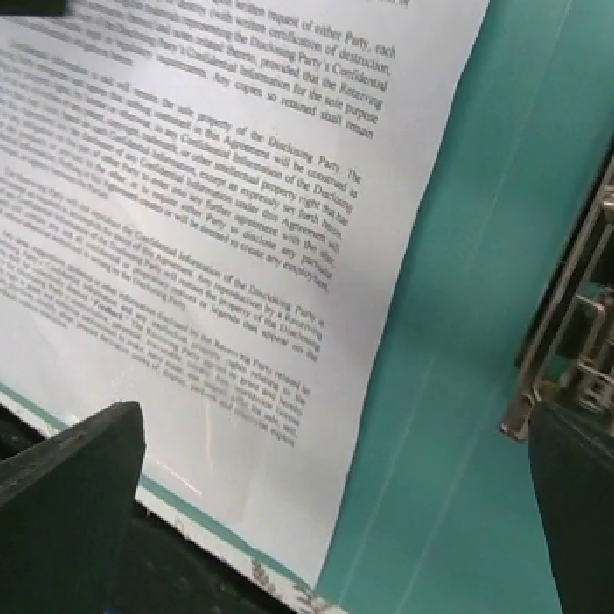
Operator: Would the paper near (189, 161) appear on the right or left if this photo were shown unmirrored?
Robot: left
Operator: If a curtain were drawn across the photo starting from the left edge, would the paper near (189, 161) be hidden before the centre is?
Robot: yes
